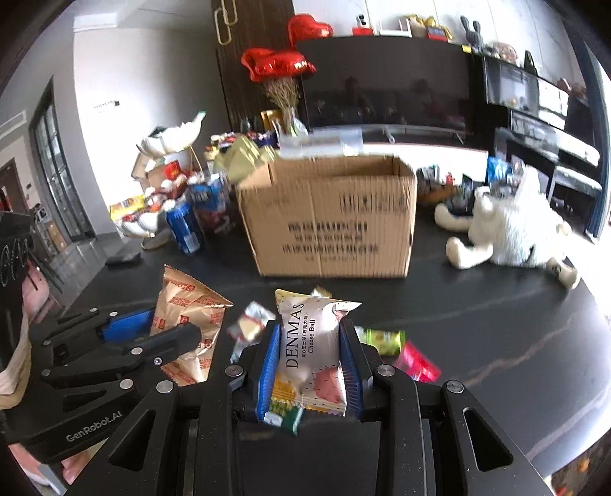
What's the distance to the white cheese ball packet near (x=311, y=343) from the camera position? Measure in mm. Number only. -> 110
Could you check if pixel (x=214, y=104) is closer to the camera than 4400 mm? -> yes
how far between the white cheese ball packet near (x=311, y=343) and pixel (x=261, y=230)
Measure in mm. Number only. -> 236
